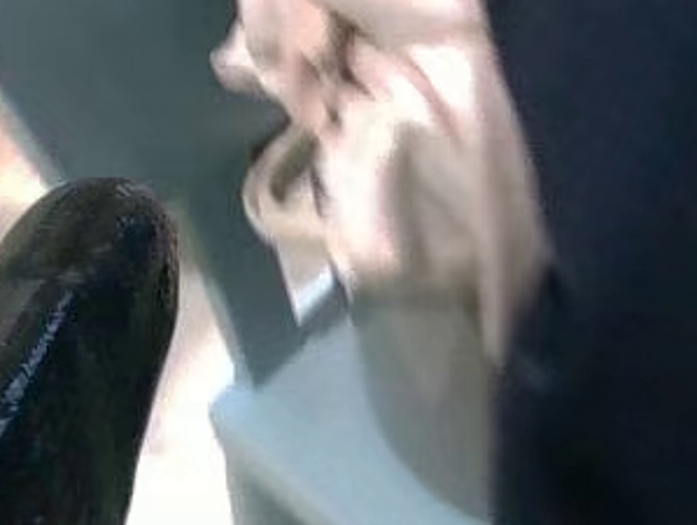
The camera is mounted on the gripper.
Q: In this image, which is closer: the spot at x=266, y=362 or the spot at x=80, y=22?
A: spot at x=80, y=22
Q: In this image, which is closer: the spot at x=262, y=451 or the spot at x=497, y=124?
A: spot at x=497, y=124
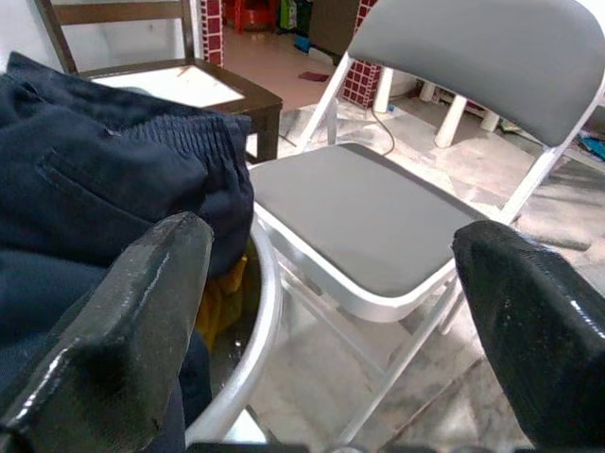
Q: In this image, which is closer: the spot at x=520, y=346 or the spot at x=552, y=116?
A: spot at x=520, y=346
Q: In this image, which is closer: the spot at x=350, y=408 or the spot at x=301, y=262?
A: spot at x=301, y=262
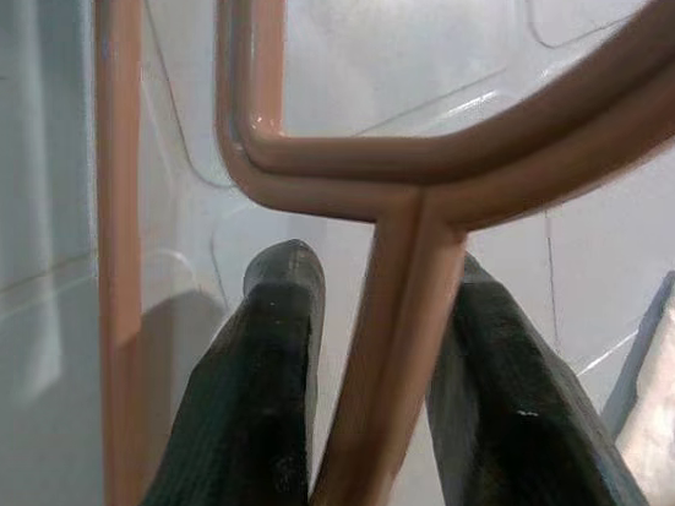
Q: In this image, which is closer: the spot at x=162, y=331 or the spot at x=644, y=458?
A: spot at x=162, y=331
